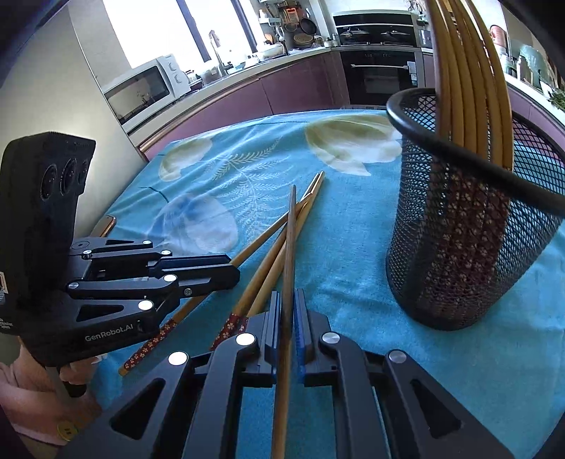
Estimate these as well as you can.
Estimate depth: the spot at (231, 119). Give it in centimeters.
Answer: 76.9
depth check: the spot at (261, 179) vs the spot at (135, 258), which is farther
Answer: spot at (261, 179)
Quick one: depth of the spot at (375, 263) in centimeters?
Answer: 12.6
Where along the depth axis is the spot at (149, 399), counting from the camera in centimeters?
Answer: 4.6
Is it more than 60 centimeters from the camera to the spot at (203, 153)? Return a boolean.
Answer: false
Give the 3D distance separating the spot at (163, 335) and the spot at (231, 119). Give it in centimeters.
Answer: 87.3
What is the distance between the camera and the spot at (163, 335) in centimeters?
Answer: 13.1
